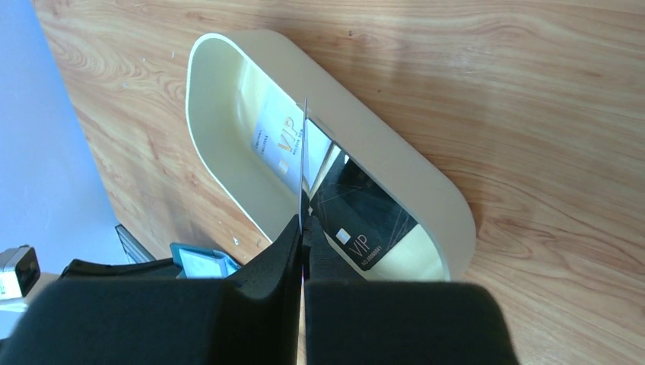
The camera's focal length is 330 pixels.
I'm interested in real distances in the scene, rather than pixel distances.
The distance of the spot at pixel (277, 150) from the spot at pixel (309, 252) is about 14.3 cm.
The range from the camera to the spot at pixel (602, 238) is 12.7 cm.
The depth of the spot at pixel (277, 150) exceeds that of the spot at pixel (556, 66) by 11.7 cm.
Comparing the spot at pixel (561, 106) and the spot at pixel (309, 252), the more distant object is the spot at pixel (561, 106).
The 3D distance between the spot at pixel (561, 106) and the spot at pixel (602, 238) comes to 5.5 cm.
The estimated depth of the spot at pixel (610, 332) from the camera is 13.9 cm.
